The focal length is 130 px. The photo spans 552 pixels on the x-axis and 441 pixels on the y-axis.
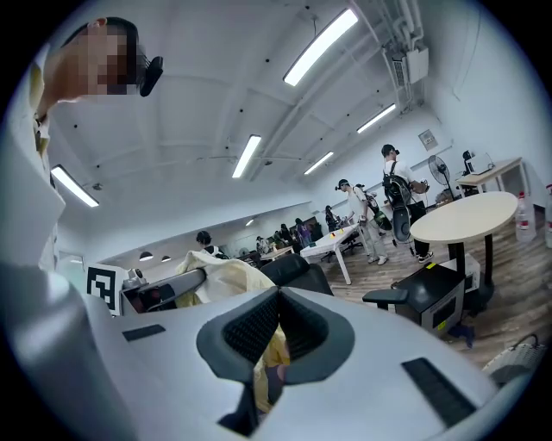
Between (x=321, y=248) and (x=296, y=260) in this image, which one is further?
(x=321, y=248)

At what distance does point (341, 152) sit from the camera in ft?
15.23

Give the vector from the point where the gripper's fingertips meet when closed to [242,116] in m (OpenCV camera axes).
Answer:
(-0.777, -2.488, 2.309)

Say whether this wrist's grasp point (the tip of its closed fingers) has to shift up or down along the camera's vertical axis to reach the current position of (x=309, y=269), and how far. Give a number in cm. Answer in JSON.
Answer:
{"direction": "down", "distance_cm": 29.8}

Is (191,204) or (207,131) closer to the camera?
(207,131)

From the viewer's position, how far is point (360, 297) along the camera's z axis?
1.55m

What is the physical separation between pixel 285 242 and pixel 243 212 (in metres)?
1.88

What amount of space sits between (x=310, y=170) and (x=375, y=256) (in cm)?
359.8

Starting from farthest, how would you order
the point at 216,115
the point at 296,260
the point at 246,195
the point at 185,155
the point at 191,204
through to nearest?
the point at 246,195, the point at 191,204, the point at 185,155, the point at 216,115, the point at 296,260

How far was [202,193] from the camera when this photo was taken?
12.123 ft

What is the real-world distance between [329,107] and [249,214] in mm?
4130

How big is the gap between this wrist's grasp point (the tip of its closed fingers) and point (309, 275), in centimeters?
89.6

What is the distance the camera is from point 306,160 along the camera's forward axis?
4809 mm

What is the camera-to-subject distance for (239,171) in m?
2.88

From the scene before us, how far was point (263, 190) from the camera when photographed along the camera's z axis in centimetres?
514.6

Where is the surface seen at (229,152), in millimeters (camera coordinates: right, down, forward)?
(-1354, -2015, 3325)

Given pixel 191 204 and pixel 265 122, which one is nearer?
pixel 265 122

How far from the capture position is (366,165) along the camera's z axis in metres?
4.28

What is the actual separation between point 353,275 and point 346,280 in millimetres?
371

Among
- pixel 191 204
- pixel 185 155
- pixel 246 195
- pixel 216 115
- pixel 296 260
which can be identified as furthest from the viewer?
pixel 246 195

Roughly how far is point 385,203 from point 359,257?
2893 millimetres

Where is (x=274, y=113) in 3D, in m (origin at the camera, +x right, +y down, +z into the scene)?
(-0.057, -2.664, 2.579)

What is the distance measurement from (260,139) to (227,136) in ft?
4.26

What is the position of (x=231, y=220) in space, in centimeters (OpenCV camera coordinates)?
(-147.7, -6.5, 406.5)

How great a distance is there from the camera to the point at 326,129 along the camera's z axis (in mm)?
3528

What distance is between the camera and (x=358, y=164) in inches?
177.50

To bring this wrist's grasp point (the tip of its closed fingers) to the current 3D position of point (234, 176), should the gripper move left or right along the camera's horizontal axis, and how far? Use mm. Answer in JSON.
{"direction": "left", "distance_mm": 1042}
